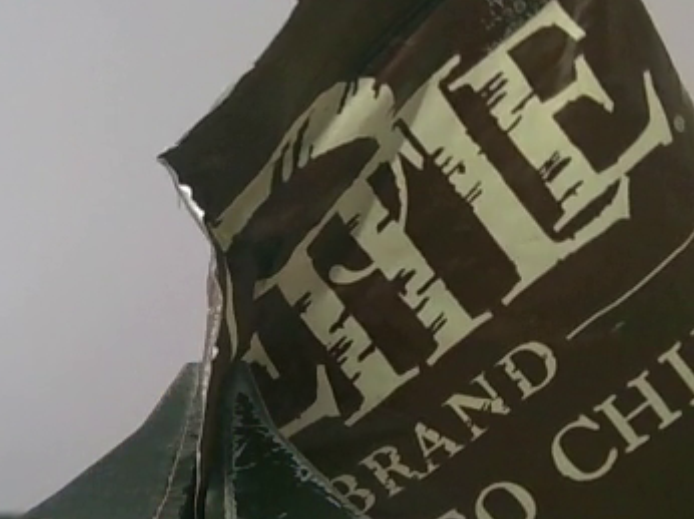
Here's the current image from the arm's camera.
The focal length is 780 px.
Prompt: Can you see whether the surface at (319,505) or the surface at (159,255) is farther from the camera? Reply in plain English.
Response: The surface at (159,255) is more distant.

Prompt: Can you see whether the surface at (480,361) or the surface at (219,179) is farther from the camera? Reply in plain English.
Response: The surface at (480,361) is more distant.

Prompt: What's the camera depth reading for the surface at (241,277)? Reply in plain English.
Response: About 13.7 cm from the camera.

